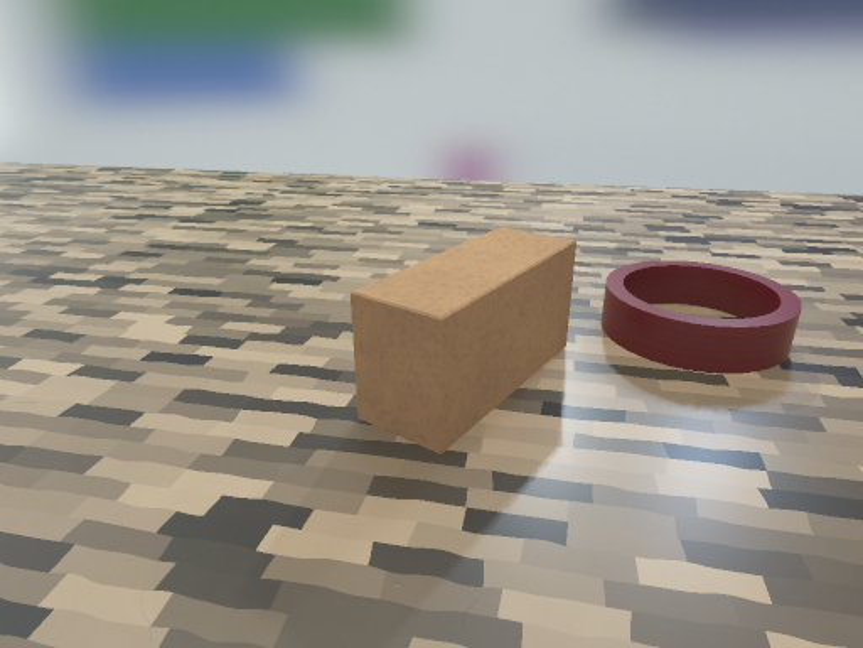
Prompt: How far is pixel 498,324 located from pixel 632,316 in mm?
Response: 93

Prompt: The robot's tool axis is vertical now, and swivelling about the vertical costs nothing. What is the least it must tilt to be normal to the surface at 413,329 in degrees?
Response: 90

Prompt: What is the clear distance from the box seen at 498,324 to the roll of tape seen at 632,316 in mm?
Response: 27

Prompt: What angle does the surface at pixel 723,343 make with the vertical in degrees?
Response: 0

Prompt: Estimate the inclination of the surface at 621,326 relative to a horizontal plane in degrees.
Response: 90

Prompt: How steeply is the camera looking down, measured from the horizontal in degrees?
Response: 25

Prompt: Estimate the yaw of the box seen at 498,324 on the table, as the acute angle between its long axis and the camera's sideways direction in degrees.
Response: 54

